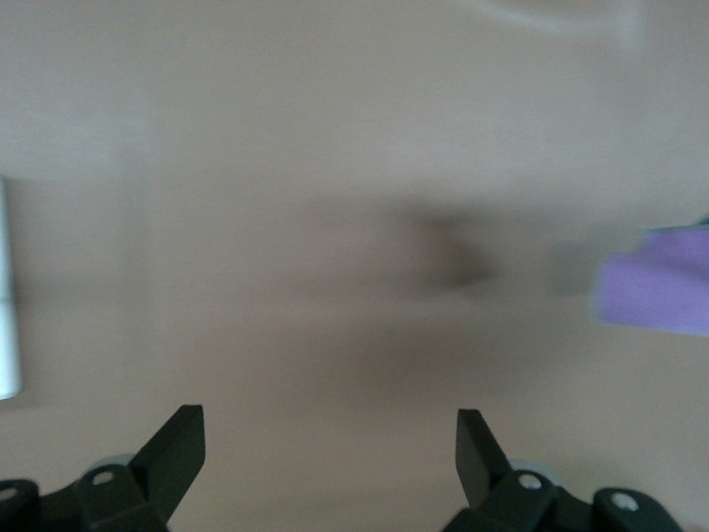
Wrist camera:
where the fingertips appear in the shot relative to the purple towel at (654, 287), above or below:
Below.
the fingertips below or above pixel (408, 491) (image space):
Above.
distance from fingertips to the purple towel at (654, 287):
12 inches.
